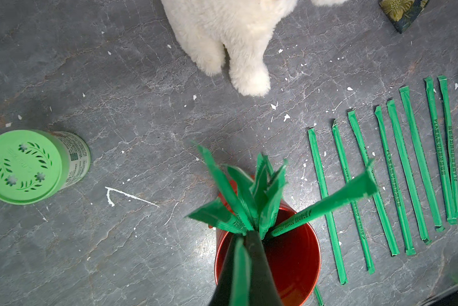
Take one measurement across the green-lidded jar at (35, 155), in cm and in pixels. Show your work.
True span ≈ 6.5 cm
Edges: (35, 130), (35, 202)
Span in pixels = 202 − 130 = 72 px
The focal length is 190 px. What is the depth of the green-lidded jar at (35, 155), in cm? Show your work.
Depth = focal length × true span / span in pixels = 190 × 6.5 / 72 = 17.2 cm
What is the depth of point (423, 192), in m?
0.33
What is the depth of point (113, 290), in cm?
24.9
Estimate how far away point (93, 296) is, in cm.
24.5
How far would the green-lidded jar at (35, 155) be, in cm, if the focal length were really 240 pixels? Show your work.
Depth = focal length × true span / span in pixels = 240 × 6.5 / 72 = 21.7 cm
